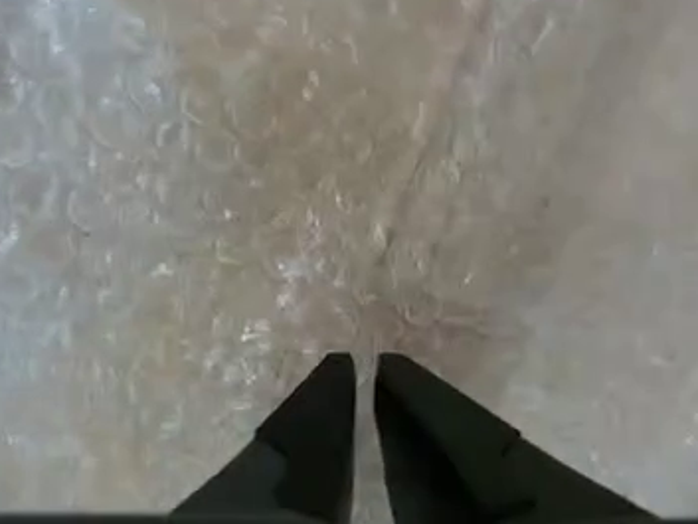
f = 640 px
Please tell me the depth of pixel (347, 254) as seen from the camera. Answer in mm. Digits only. 133
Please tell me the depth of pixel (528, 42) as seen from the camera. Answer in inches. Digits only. 5.1
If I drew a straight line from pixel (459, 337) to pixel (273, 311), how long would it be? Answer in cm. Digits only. 4.1
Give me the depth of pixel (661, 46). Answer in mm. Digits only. 135
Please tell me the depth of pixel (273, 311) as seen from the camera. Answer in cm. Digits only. 13.5
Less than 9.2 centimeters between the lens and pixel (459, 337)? No.
